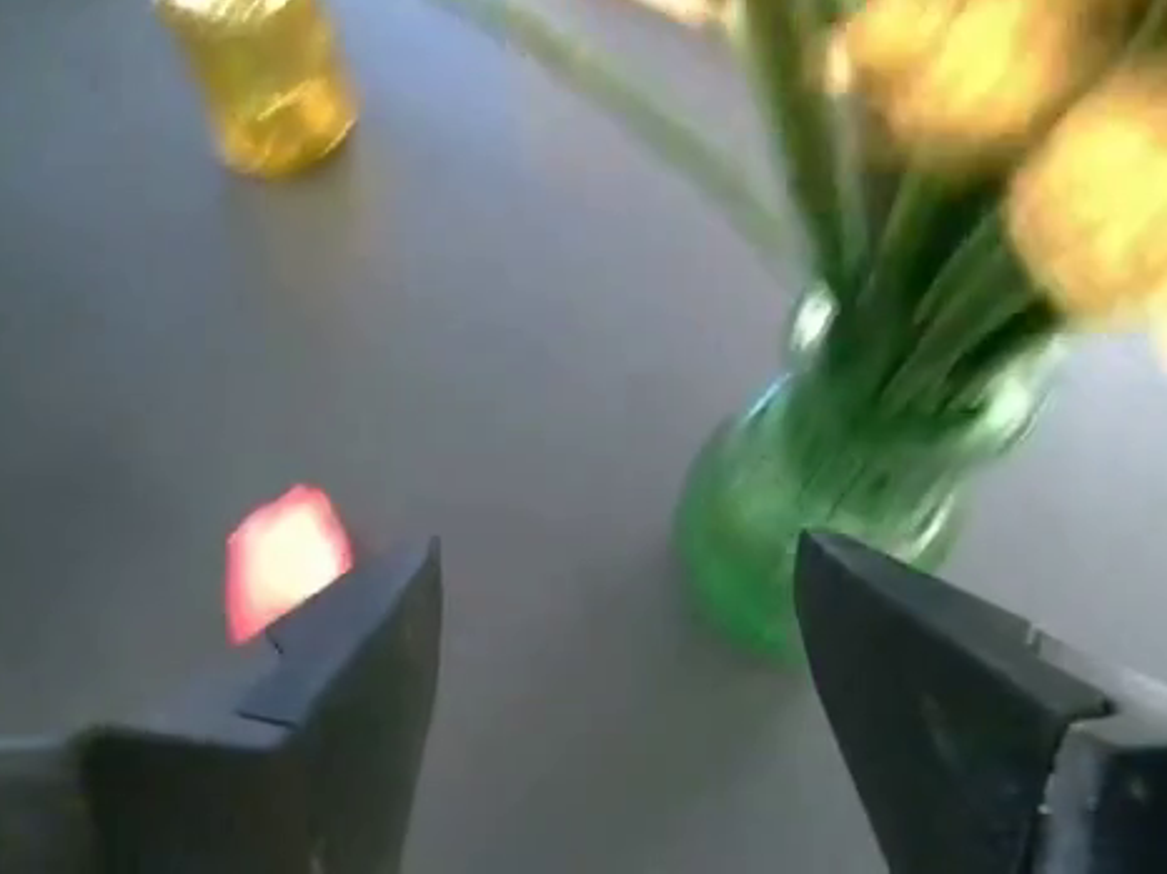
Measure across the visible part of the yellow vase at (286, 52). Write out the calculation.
Physical size ~ 5.8 cm
Edges: (201, 83), (335, 35)
Size in the image = sqrt((335 - 201)**2 + (83 - 35)**2) = 142 px
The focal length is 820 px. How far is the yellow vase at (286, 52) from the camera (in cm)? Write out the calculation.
Depth = focal length * physical size / size in the image = 820 * 5.8 / 142 = 33.5 cm
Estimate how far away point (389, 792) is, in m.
0.082
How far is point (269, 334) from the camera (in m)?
0.328
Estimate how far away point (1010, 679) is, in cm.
6.6
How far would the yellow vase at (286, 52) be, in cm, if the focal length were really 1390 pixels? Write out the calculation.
Depth = focal length * physical size / size in the image = 1390 * 5.8 / 142 = 56.8 cm
